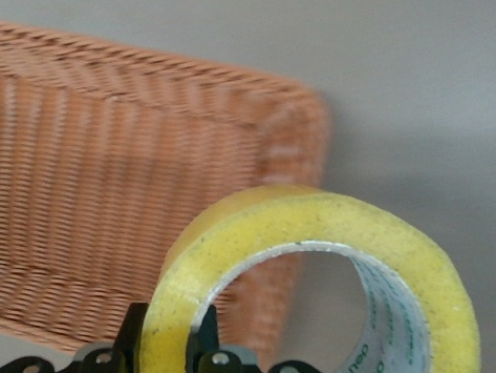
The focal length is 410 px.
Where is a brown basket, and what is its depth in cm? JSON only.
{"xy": [45, 160], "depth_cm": 36.0}
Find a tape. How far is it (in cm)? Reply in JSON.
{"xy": [414, 363], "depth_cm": 13.4}
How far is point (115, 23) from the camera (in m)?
0.335
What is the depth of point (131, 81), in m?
0.307
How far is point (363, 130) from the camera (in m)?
0.322
